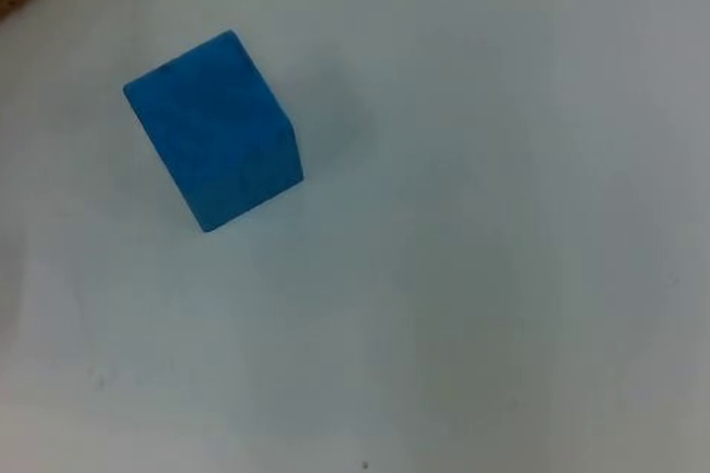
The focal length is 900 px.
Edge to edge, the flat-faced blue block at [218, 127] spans 5.0 centimetres.
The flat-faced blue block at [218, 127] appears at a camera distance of 34.8 centimetres.
